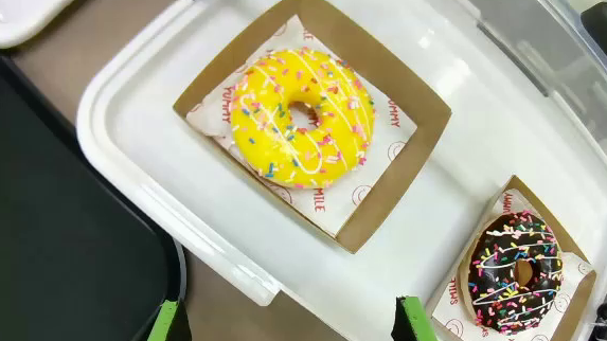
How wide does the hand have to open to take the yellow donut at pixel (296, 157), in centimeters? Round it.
9
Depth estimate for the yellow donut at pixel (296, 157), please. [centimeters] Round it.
22
